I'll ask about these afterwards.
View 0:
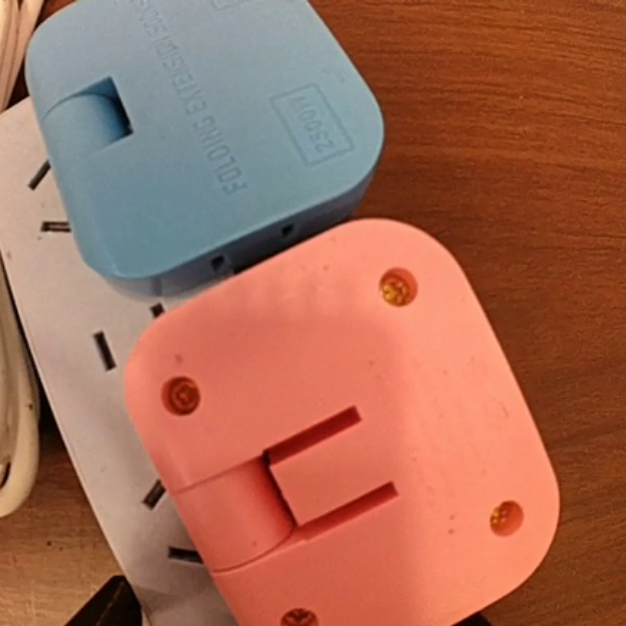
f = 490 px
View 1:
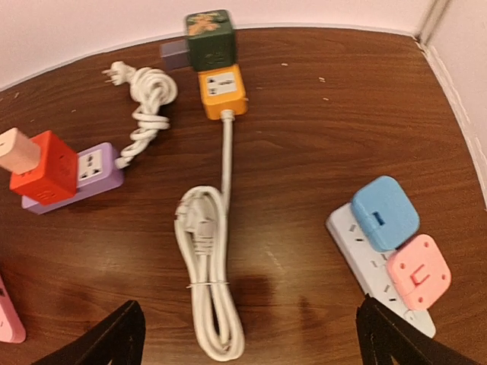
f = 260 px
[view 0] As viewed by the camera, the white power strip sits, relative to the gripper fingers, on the left.
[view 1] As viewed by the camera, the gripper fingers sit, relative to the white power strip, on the left.
